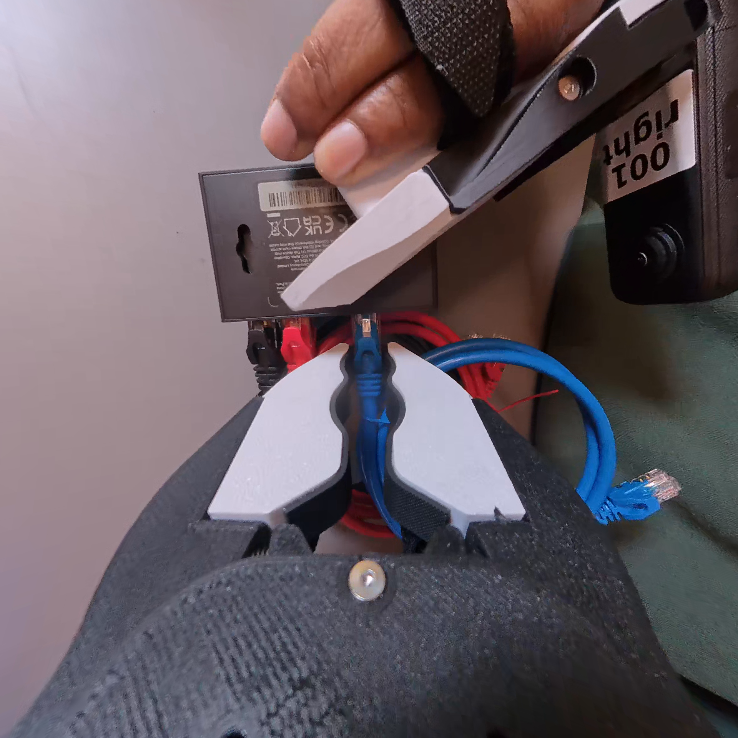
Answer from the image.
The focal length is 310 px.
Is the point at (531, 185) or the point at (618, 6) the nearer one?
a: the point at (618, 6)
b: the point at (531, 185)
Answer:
a
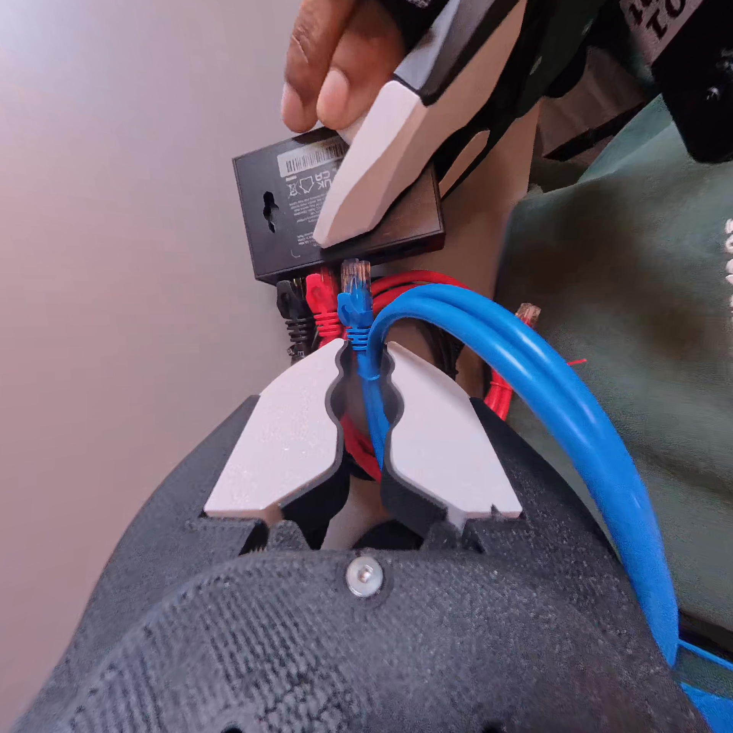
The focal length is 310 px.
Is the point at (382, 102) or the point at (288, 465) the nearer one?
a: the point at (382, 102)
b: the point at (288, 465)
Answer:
b
